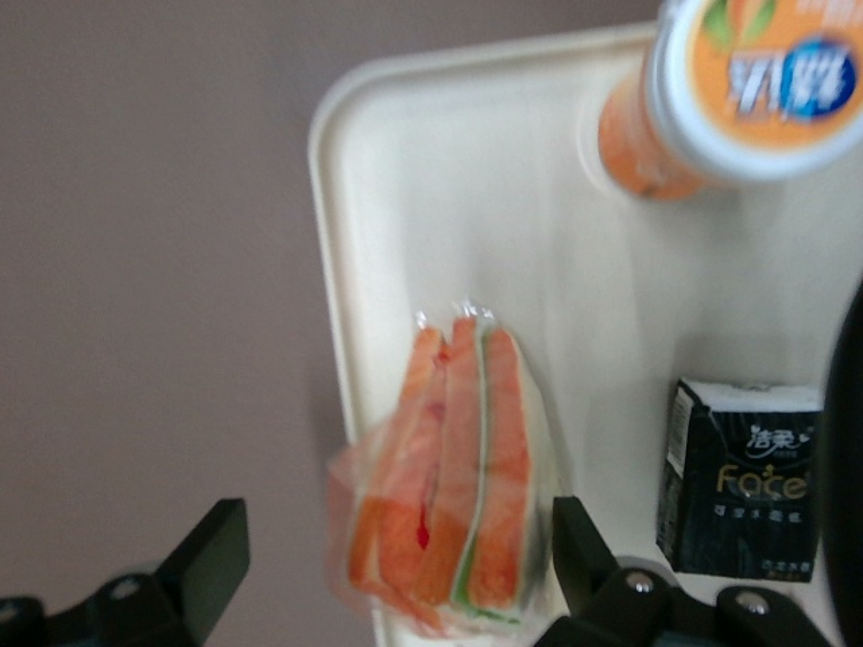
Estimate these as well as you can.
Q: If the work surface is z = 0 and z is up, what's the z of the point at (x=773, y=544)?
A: 30 mm
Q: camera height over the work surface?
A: 217 mm
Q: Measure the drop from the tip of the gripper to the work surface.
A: 74 mm
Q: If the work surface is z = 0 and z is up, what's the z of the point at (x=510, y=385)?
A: 48 mm
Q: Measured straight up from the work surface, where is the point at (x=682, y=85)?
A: 84 mm
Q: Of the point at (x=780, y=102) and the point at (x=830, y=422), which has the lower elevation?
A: the point at (x=830, y=422)
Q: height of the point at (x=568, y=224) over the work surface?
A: 0 mm
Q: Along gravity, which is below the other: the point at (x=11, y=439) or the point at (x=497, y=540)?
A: the point at (x=11, y=439)
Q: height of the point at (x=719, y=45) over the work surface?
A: 85 mm
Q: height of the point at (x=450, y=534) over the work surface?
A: 89 mm
